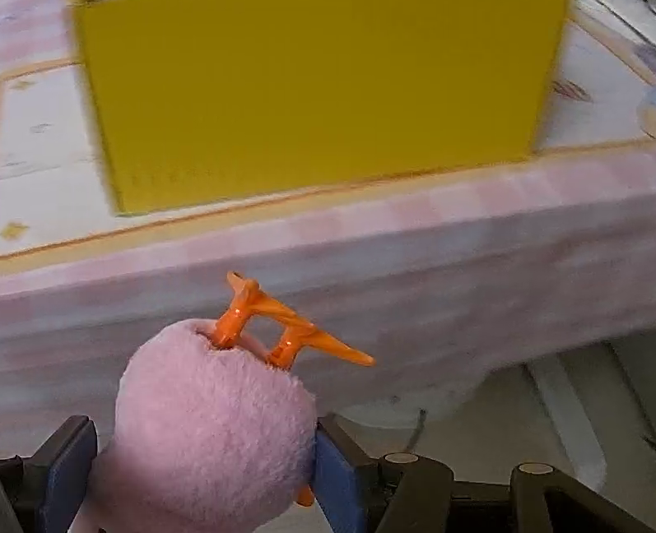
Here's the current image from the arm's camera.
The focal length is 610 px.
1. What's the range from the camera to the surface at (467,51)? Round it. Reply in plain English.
The surface at (467,51) appears at a camera distance of 11 in.
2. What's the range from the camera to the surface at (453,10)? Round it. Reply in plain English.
The surface at (453,10) appears at a camera distance of 11 in.
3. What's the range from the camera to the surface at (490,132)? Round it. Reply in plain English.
The surface at (490,132) appears at a camera distance of 13 in.
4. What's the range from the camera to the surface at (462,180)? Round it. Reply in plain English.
The surface at (462,180) appears at a camera distance of 13 in.
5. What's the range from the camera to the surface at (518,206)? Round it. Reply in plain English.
The surface at (518,206) appears at a camera distance of 13 in.
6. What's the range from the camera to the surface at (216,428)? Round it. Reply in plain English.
The surface at (216,428) appears at a camera distance of 5 in.
